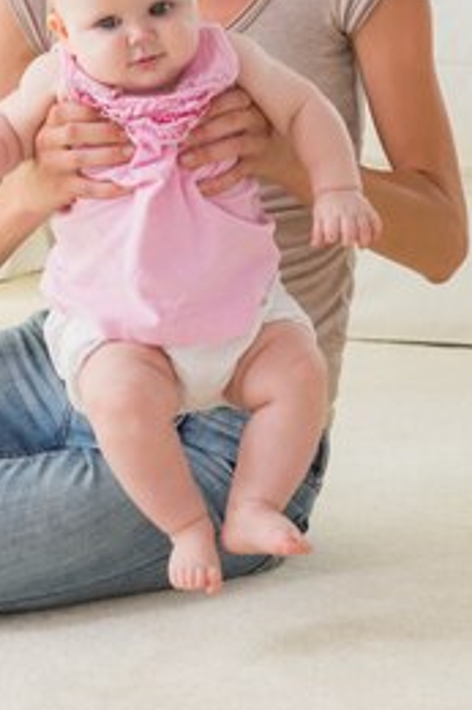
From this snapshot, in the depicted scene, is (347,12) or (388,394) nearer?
(347,12)

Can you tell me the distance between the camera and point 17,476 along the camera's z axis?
2.19 m

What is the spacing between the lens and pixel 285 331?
2122 millimetres

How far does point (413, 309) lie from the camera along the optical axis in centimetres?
339

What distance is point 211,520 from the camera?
2141 millimetres

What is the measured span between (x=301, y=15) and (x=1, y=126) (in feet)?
1.06

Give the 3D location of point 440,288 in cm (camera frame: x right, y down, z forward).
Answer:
(28, -9, 336)

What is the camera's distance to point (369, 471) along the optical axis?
2.74m

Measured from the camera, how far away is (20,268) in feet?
13.1

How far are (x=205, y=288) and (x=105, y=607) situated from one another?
0.35 meters

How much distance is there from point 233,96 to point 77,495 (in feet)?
1.25

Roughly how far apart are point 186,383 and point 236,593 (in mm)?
276

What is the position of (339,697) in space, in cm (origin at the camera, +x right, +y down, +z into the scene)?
(8, 28, 204)

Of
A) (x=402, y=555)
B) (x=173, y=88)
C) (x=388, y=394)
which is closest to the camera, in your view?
(x=173, y=88)

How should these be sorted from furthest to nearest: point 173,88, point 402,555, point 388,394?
point 388,394 > point 402,555 > point 173,88

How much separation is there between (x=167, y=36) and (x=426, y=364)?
1343mm

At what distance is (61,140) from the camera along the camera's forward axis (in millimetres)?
2074

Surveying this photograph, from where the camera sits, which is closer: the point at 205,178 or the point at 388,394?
the point at 205,178

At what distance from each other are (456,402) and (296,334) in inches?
38.2

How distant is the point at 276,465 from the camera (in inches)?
82.4

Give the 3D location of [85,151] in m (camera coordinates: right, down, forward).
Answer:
(-0.13, -0.17, 2.07)

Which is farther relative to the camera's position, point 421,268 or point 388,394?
point 388,394

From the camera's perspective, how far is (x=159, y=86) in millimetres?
2053
